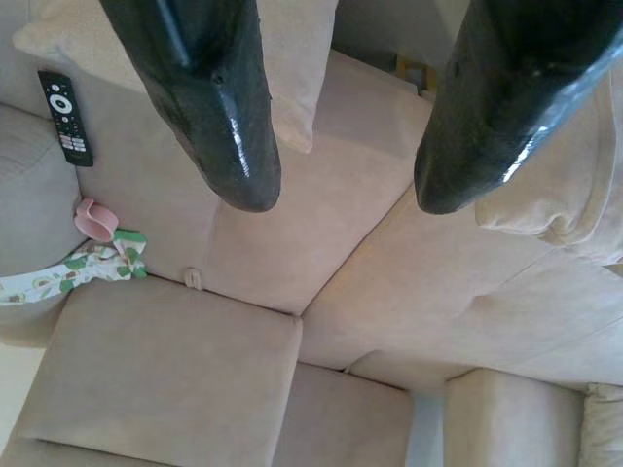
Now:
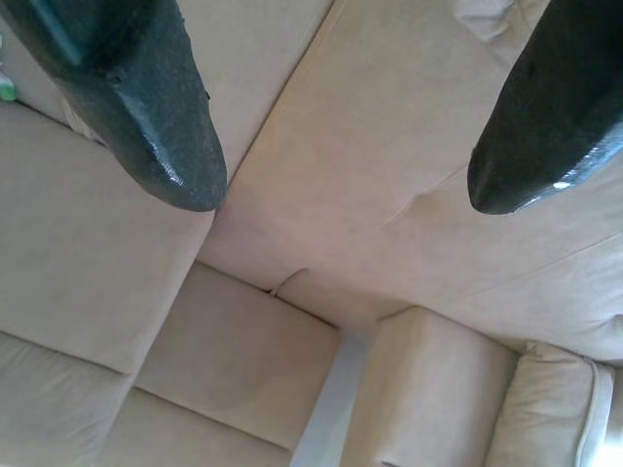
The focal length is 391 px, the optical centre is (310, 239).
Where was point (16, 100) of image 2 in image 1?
[146, 275]
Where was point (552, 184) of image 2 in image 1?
on the gripper
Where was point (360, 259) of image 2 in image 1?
[430, 342]
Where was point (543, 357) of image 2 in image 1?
[607, 397]
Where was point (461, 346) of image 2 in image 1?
[530, 398]
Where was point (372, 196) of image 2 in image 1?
[438, 301]
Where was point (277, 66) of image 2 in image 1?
[359, 234]
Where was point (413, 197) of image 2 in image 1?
[472, 298]
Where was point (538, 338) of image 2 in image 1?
[599, 381]
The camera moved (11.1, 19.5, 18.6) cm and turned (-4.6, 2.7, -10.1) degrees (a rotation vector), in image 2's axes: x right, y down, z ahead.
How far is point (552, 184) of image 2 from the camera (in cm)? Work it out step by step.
Match in image 1: it moves with the camera, so can't triangulate
Estimated depth ≈ 7.7 cm
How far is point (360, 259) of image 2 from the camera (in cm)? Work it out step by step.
Match in image 1: (430, 342)
Lens distortion: small
Corrected for the turn = (430, 342) rotated by (4.6, -2.7, 10.1) degrees = (392, 325)
Disparity in y = 325 − 259 = 66 px
Pixels from centre = 325 − 239 = 86 px
Depth = (focal length × move down − pixels from centre × move ahead) / disparity = (391 × 19.5 − 86 × 18.6) / 66 = (7624.5 − 1599.6) / 66 = 6024.9 / 66 = 91.3 cm
